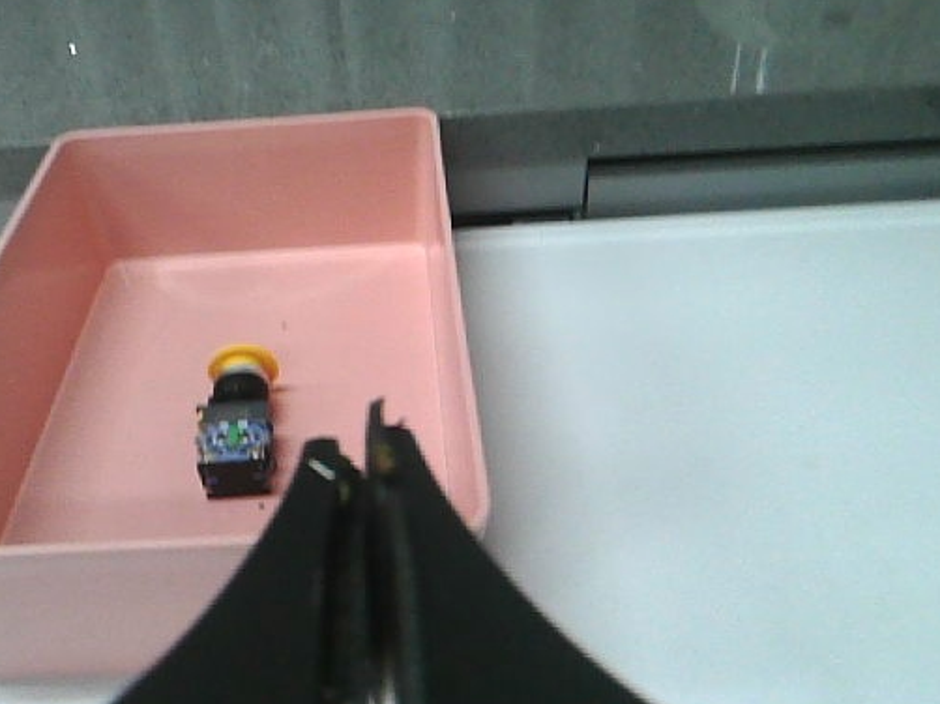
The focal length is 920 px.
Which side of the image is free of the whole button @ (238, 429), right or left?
Right.
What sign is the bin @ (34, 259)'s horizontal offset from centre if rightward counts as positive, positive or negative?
Negative.
